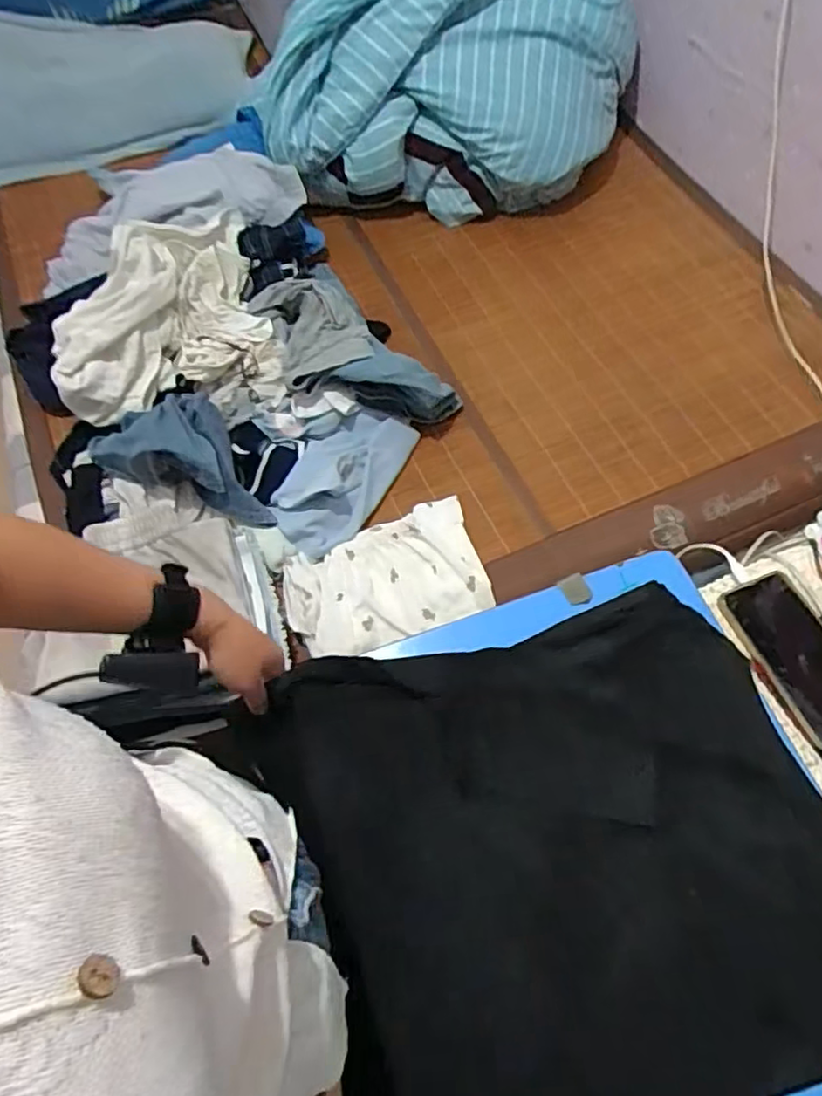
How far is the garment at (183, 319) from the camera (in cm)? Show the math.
Opposite edges: (52, 346), (284, 347)
Real size ≈ 39.2 cm
Size in pixels = √((284 − 52)² + (347 − 346)²) = 232 px
Focal length ≈ 640 px
Distance = focal length × real size / size in pixels = 640 × 39.2 / 232 = 108.1 cm
